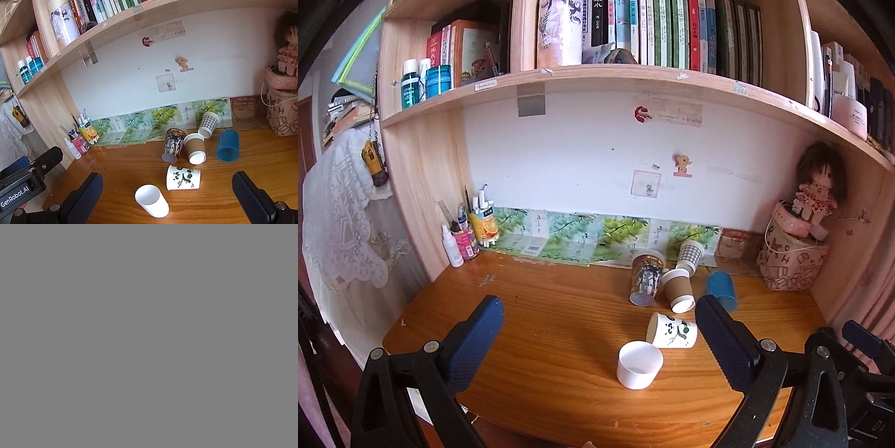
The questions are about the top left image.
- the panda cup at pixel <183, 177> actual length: 0.090 m
